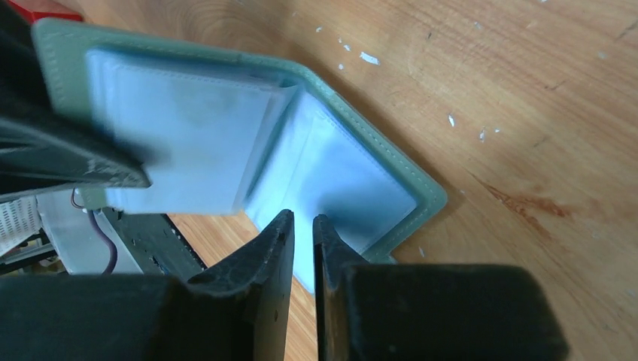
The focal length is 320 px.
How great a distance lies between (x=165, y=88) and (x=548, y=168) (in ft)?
0.413

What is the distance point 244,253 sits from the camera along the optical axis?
9.3 cm

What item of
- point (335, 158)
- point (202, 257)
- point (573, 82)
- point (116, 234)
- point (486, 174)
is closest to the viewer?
point (573, 82)

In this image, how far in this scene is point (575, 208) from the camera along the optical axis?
9.4 cm

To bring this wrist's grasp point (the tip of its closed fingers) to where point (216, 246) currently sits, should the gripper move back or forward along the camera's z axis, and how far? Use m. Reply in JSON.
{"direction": "forward", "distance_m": 0.095}

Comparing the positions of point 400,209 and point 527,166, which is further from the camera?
point 400,209

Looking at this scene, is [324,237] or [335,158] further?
[335,158]

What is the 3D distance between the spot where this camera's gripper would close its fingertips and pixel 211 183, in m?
0.046

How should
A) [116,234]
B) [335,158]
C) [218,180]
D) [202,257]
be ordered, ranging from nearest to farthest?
[335,158], [218,180], [202,257], [116,234]

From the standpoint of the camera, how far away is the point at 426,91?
0.111 meters

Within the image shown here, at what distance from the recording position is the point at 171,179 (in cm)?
14.5

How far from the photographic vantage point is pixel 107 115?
0.378ft

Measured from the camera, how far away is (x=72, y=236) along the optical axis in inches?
22.80

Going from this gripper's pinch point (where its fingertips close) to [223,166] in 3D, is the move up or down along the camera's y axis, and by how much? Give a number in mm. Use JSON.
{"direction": "up", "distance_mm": 23}

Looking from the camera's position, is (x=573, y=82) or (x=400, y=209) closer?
(x=573, y=82)

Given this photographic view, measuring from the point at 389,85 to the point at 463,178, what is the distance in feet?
0.140

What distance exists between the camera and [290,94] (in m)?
0.128

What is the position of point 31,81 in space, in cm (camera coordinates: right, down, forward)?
(-10.4, -3.6, 11.7)

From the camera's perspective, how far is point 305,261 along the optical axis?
0.166 meters

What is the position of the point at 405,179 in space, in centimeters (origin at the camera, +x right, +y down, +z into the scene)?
(3.3, 0.0, 11.9)

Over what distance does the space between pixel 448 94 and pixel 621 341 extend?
91 millimetres

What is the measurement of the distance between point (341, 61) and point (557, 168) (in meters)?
0.082

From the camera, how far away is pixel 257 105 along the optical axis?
12.5 centimetres

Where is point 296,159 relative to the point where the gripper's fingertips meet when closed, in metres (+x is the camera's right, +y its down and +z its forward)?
(-0.002, -0.027, -0.006)

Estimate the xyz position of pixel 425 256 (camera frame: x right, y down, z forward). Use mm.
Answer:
(45, 31, 131)

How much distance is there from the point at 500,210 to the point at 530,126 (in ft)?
0.094

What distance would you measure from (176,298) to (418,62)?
0.340 ft
